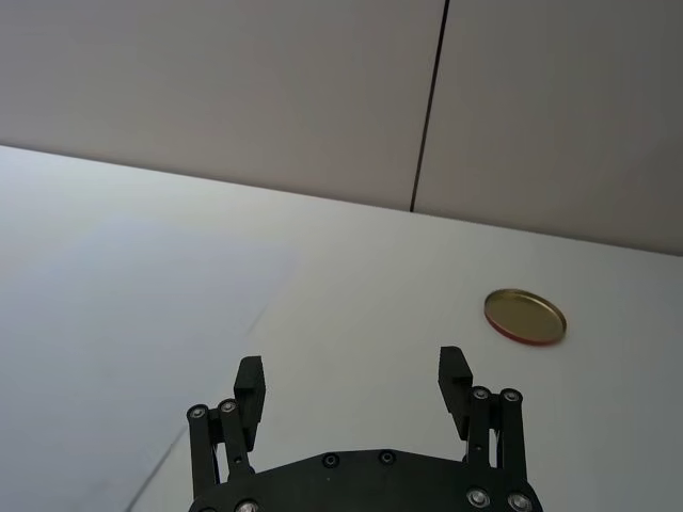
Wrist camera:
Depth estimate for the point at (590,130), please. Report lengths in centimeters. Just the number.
41.1
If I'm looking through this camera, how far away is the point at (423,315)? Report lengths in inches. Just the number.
13.9
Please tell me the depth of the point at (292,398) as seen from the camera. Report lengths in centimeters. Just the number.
27.7
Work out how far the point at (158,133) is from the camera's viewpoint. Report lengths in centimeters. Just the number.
51.9
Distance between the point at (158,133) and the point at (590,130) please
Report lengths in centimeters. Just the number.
48.6
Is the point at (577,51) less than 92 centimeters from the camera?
yep
